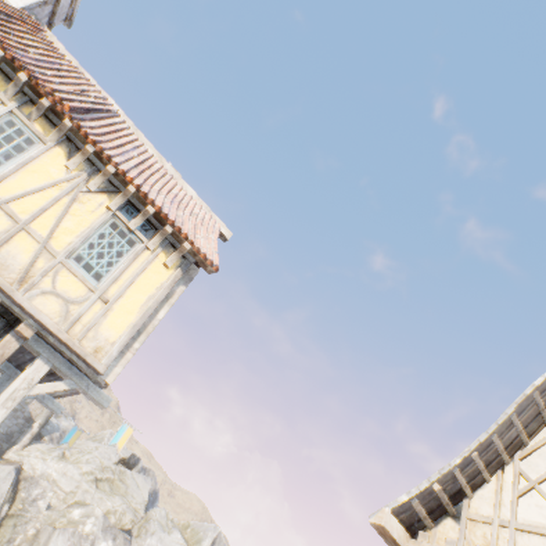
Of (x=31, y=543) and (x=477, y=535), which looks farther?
(x=31, y=543)

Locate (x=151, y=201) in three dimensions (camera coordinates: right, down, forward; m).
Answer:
(-2.37, -1.41, 8.50)

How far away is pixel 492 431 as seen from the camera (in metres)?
6.71

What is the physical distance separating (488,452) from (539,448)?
0.87 m

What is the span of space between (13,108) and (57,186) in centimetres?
153

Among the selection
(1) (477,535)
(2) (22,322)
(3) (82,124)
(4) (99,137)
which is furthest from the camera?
(4) (99,137)

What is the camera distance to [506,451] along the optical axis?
22.9 ft

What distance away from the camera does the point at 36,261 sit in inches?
285

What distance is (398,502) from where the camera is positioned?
6683 millimetres

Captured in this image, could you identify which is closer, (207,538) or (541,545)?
(541,545)

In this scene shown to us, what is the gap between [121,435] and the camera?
7949mm

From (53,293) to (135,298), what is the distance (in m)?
1.44

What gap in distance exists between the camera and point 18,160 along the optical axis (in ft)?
24.5

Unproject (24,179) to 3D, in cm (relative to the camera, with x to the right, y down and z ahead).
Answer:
(-429, -162, 744)

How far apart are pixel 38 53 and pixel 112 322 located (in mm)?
5968

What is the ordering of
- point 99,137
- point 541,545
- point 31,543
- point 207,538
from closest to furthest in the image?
point 541,545
point 99,137
point 31,543
point 207,538

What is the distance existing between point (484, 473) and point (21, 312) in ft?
25.0

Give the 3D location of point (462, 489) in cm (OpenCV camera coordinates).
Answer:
(285, 327, 691)

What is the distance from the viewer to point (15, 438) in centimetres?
4010

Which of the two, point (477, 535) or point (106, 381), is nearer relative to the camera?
point (477, 535)

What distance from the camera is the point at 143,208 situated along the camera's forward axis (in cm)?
879

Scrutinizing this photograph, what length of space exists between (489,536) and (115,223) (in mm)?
7882

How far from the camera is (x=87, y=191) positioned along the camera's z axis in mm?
8116
